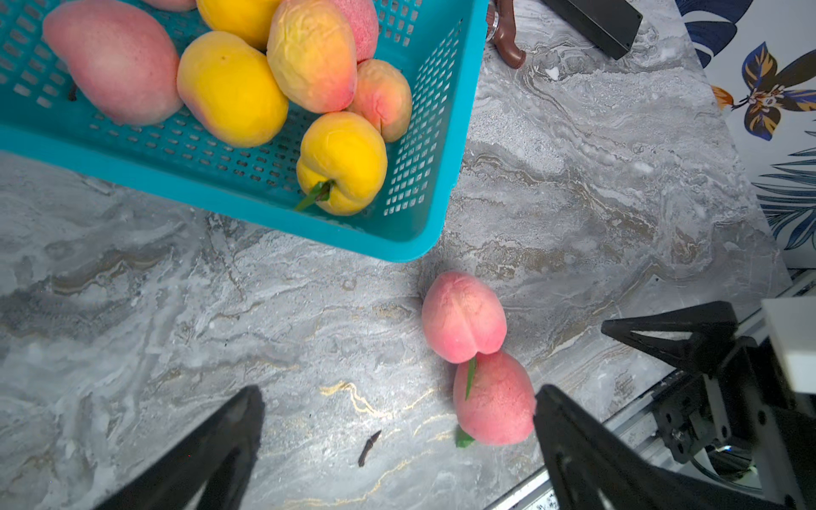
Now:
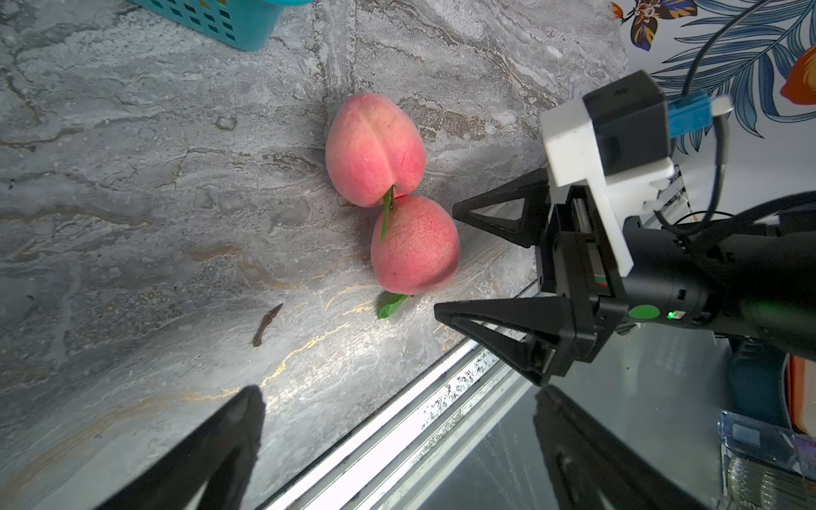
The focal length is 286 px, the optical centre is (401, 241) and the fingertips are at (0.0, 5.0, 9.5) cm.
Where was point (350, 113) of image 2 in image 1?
[445, 296]
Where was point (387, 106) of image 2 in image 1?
[475, 292]
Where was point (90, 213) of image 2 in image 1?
[264, 361]
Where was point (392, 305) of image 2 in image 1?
[470, 441]
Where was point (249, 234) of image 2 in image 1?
[360, 372]
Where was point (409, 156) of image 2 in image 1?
[492, 338]
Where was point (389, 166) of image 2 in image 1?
[475, 343]
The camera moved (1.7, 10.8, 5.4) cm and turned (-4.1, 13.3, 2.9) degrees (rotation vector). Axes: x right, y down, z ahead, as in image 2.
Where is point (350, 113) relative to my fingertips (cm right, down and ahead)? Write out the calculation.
Match in image 1: (445, 296)
Lens distortion: small
Without the rotation = (445, 296) rotated by (4.1, -13.3, -2.9) degrees = (380, 274)
Shift in y = 274 - 113 = 161 px
Pixels from centre = 274 - 241 = 33 px
Depth = (focal length × move down - pixels from centre × move ahead) / shift = (286 × 10.8 - 33 × 5.4) / 161 = (3088.8 - 178.2) / 161 = 2910.6 / 161 = 18.1 cm
Right of the camera ≈ -3.2 cm
Down from the camera ≈ -7.6 cm
From the fingertips = (right, down, depth) - fingertips = (-3.2, -7.6, 18.1) - (0.0, 5.0, 9.5) = (-3.2, -12.6, 8.6) cm
Between the fingers? no
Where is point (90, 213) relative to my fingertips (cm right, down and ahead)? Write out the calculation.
Match in image 1: (264, 361)
Lens distortion: small, but non-square pixels can throw off triangulation
Estimated depth ≈ 17.7 cm
Right of the camera = (x - centre x) × depth / focal length = (90 - 401) × 17.7 / 286 = -19.2 cm
Down from the camera = (y - centre y) × depth / focal length = (213 - 241) × 17.7 / 286 = -1.7 cm
From the fingertips = (right, down, depth) - fingertips = (-19.2, -1.7, 17.7) - (0.0, 5.0, 9.5) = (-19.2, -6.7, 8.2) cm
Between the fingers? no
